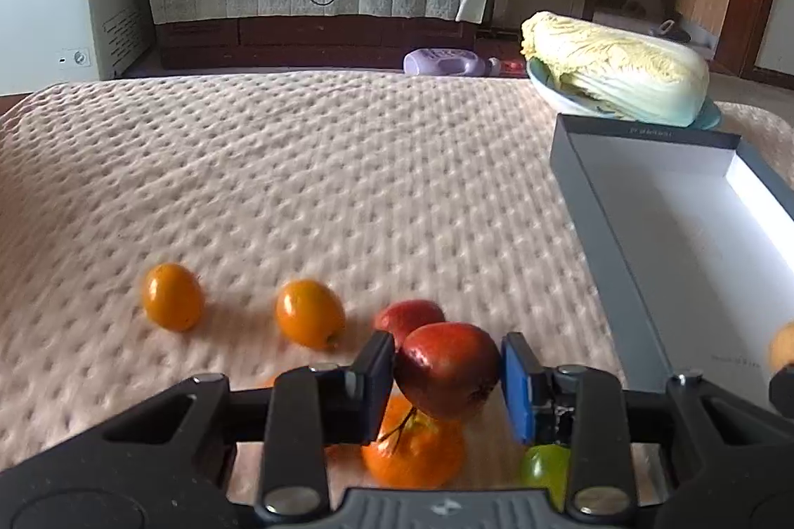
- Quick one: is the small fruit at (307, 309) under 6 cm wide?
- Yes
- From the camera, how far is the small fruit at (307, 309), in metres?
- Its depth is about 0.233 m.
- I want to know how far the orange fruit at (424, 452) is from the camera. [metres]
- About 0.176 m from the camera.
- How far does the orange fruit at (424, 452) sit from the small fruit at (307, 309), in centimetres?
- ~9.0 cm
